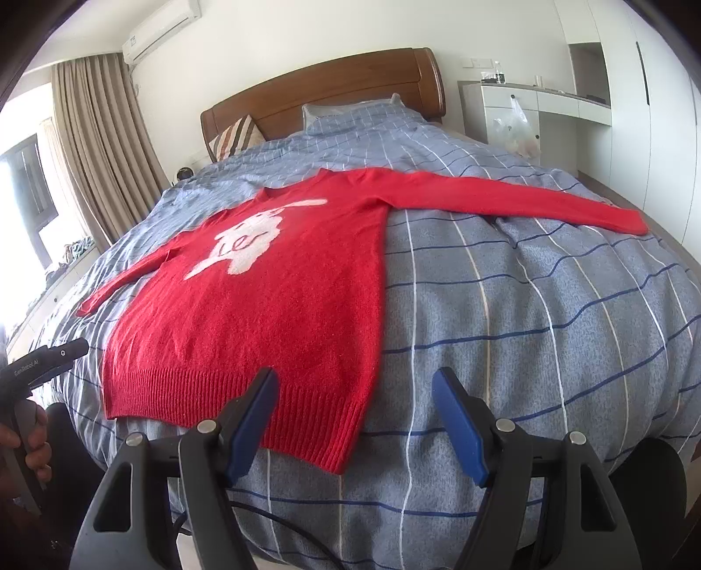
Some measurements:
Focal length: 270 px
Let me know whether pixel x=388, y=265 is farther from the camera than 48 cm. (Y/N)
N
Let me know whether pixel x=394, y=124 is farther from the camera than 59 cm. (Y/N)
Y
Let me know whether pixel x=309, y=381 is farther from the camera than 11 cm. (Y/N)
Y
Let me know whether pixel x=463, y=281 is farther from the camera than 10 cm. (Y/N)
Y
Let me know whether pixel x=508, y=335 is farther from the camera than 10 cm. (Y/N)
Y
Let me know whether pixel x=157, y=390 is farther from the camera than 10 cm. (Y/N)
Y
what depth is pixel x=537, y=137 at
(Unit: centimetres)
119.3 cm
